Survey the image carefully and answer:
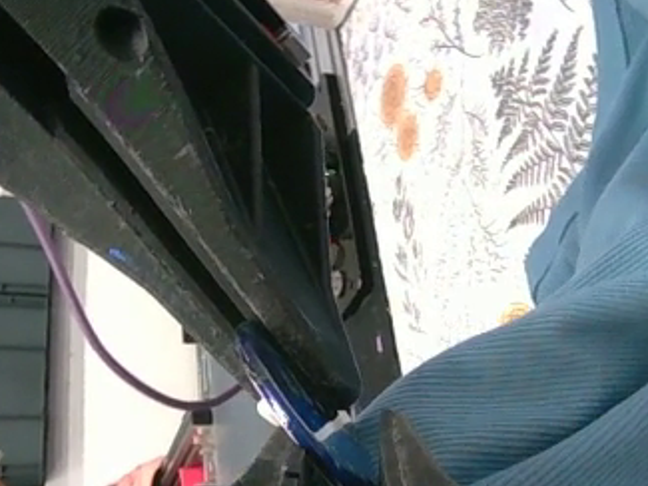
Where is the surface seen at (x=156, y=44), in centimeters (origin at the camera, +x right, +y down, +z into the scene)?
(-3.0, -3.5, 14.6)

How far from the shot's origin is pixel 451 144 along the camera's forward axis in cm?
43.2

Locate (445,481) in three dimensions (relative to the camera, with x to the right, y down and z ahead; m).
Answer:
(0.016, 0.032, 0.103)

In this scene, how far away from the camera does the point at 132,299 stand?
103.12 inches

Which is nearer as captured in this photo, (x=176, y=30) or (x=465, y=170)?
(x=176, y=30)

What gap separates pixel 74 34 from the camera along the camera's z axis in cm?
14.3

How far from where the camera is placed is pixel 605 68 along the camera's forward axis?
1.009 ft

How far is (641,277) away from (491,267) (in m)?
0.18

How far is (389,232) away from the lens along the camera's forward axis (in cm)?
49.8

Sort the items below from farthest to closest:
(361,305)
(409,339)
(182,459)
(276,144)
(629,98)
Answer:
(182,459)
(361,305)
(409,339)
(629,98)
(276,144)

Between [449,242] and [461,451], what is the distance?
25.7cm

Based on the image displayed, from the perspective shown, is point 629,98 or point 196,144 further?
point 629,98

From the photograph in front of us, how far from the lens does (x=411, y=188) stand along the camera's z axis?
47.3 cm

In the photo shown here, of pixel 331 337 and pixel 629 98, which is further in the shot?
pixel 629 98

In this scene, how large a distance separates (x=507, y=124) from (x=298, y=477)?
0.996 feet

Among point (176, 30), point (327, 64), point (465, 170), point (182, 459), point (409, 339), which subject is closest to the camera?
point (176, 30)

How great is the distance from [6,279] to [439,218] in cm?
237.2

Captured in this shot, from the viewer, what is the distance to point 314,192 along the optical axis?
0.19 m

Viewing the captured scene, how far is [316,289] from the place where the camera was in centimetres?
16.7

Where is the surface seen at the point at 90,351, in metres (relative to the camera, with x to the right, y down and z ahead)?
(-0.746, 0.350, 2.513)

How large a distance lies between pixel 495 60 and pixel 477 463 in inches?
10.58

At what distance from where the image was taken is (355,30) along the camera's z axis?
0.59m

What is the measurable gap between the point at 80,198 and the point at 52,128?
1.4 cm
